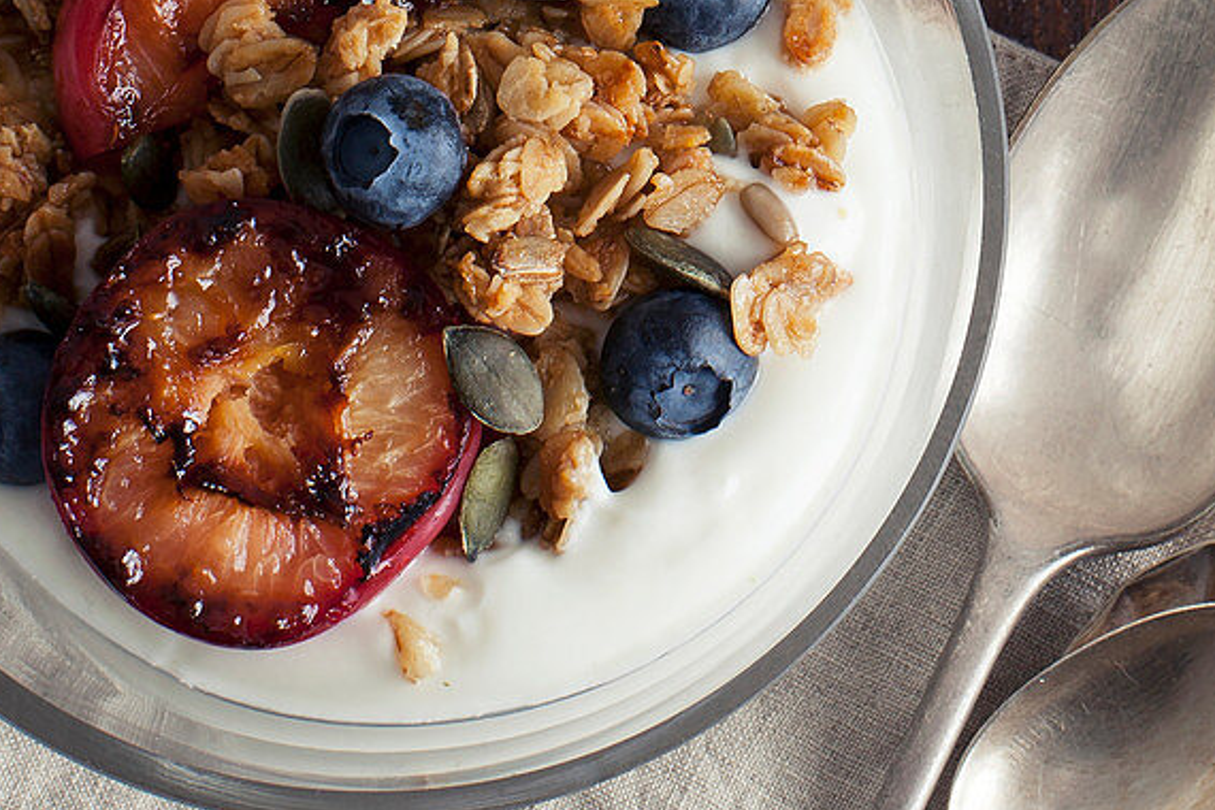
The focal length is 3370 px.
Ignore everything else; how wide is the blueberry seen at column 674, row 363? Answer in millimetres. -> 15
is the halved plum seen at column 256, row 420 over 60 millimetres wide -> no
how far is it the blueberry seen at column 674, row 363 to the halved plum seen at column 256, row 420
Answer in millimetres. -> 42
